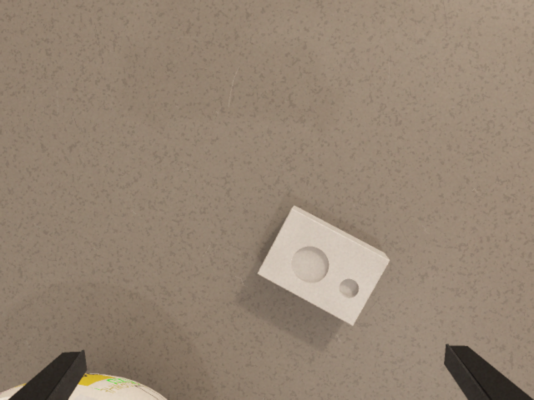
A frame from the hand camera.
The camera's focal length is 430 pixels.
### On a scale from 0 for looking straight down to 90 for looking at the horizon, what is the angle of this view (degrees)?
Roughly 8 deg.

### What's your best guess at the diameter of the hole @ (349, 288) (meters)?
Roughly 0.012 m.

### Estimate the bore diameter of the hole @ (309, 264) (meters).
Roughly 0.023 m.

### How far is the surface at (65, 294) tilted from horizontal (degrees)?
Roughly 0 deg.

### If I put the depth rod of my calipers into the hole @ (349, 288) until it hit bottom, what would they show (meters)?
Roughly 0.005 m.

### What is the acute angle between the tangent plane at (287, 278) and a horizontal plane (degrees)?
Roughly 0 deg.

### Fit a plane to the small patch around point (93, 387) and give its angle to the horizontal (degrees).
Roughly 79 deg.

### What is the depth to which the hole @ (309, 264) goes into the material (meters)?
Roughly 0.003 m.

